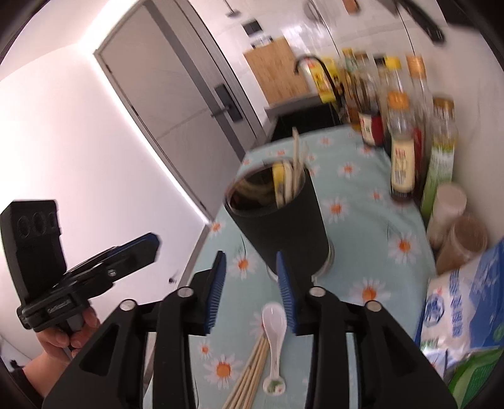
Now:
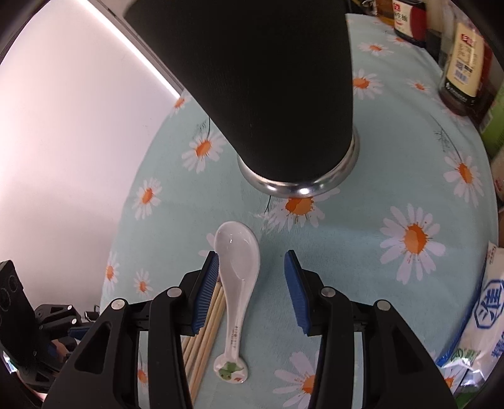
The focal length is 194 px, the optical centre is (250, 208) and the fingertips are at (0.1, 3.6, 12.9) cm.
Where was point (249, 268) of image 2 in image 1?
[281, 326]
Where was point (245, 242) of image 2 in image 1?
[277, 311]
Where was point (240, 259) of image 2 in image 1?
[275, 321]
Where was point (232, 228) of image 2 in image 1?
[272, 306]
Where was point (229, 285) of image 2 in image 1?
[271, 336]
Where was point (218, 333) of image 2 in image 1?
[265, 366]
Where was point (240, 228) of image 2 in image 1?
[276, 305]
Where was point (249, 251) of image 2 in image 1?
[280, 316]
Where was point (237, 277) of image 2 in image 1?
[275, 332]
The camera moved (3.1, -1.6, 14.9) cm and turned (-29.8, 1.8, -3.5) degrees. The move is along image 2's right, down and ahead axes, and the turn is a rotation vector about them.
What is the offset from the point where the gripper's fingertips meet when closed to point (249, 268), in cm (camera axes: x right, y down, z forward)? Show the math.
In image 1: (281, 326)
Lens distortion: too large to triangulate
Depth by eye ≈ 13.8 cm
Right of the camera = (x − centre x) × depth / focal length = (249 − 250) × 13.8 / 194 = -0.1 cm
Down from the camera = (y − centre y) × depth / focal length = (268 − 208) × 13.8 / 194 = 4.3 cm
Offset = (right, down, depth) − fingertips = (-0.1, 4.3, 13.8) − (0.1, 3.6, 12.9) = (-0.2, 0.7, 0.9) cm
Would closing now pinch that exact spot? maybe
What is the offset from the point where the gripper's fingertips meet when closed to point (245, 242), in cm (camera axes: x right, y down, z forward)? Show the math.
In image 1: (277, 311)
Lens distortion: too large to triangulate
Depth by eye ≈ 13.6 cm
Right of the camera = (x − centre x) × depth / focal length = (245 − 250) × 13.6 / 194 = -0.4 cm
Down from the camera = (y − centre y) × depth / focal length = (242 − 208) × 13.6 / 194 = 2.4 cm
Offset = (right, down, depth) − fingertips = (-0.4, 2.4, 13.6) − (0.1, 3.6, 12.9) = (-0.5, -1.2, 0.7) cm
Would closing now pinch that exact spot? maybe
